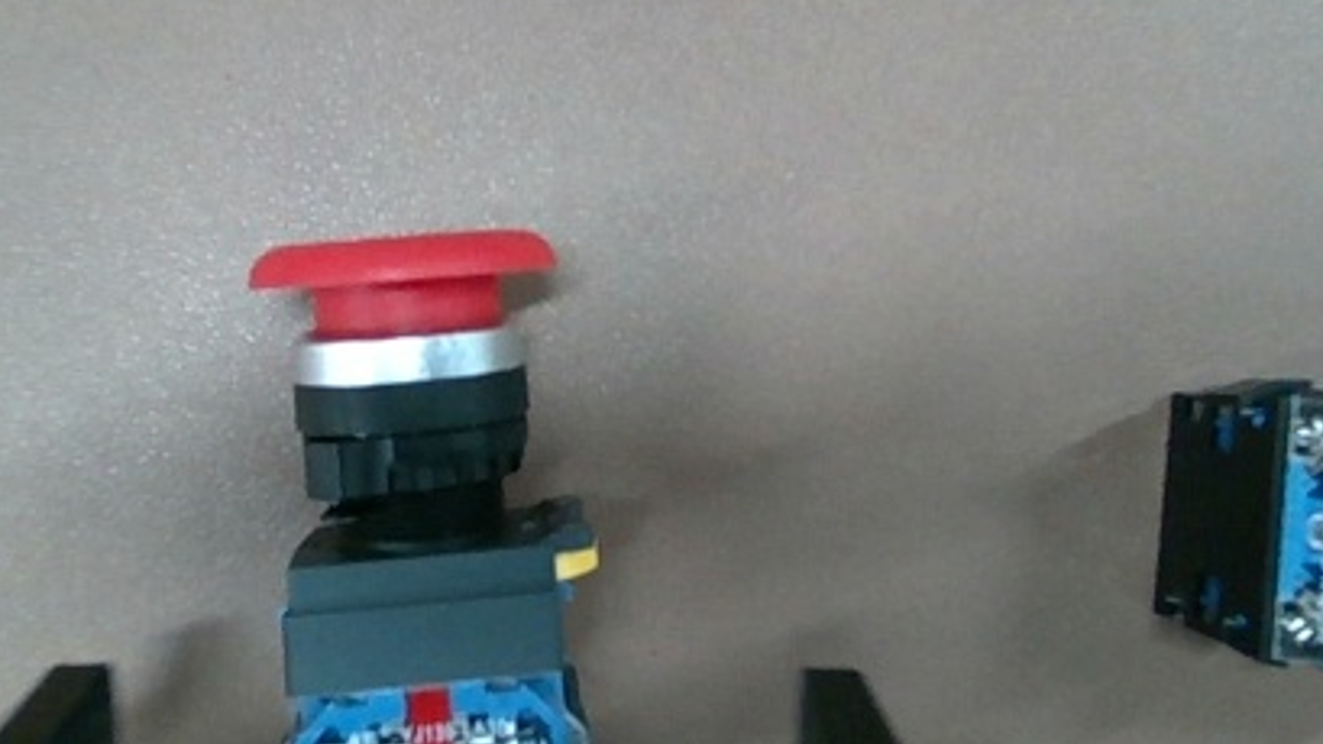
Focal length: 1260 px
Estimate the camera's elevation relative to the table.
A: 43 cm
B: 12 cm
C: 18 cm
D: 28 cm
C: 18 cm
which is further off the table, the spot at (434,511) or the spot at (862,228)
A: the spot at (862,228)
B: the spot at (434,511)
B: the spot at (434,511)
